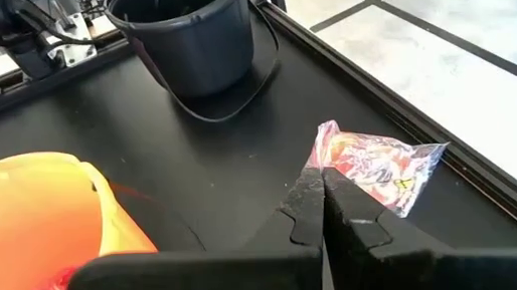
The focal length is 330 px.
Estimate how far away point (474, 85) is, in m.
1.52
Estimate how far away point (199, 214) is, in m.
0.34
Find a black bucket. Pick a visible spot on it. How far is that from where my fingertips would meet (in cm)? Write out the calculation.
Where the fingertips would meet: pixel (317, 186), depth ~ 10.9 cm
Black bucket: pixel (177, 6), depth ~ 49.1 cm
Ahead = object depth - fingertip depth = 49.1 - 10.9 = 38.2 cm
Right of the fingertips ~ -17.4 cm
Down from the fingertips ~ -20.6 cm
Distance = sqrt(ahead**2 + right**2 + down**2) = sqrt(38.2**2 + (-17.4)**2 + (-20.6)**2) = 46.8 cm
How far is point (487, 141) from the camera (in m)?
1.31
